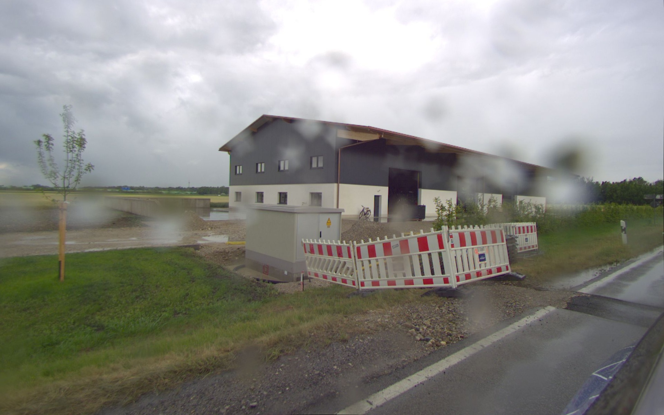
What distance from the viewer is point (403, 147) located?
36964 mm

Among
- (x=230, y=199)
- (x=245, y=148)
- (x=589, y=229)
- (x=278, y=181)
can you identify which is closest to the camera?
(x=589, y=229)

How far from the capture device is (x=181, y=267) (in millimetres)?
9286

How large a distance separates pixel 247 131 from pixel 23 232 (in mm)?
28918

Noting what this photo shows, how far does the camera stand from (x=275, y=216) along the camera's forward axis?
1108 centimetres

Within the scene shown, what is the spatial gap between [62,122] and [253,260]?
6718 mm

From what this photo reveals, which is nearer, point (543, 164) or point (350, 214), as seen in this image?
point (350, 214)

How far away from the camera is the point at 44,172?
7566 mm

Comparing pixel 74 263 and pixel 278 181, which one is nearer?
pixel 74 263

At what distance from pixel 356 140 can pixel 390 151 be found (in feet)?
16.8

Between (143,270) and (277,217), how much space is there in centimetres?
402

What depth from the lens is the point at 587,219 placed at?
24.2 m

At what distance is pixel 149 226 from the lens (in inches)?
746

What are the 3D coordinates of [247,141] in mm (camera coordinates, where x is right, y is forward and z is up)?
(-10081, 43288, 7570)

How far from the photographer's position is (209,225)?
2034 centimetres

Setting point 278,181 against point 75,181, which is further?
point 278,181

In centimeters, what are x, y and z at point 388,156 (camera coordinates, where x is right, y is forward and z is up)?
(630, 3548, 464)

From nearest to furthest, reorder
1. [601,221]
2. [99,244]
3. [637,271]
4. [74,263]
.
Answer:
1. [637,271]
2. [74,263]
3. [99,244]
4. [601,221]

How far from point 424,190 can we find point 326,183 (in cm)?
1400

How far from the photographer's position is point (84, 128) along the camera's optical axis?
322 inches

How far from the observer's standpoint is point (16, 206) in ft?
120

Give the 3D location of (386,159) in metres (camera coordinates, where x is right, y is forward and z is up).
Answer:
(6.06, 35.18, 4.38)

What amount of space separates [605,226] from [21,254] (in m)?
33.0
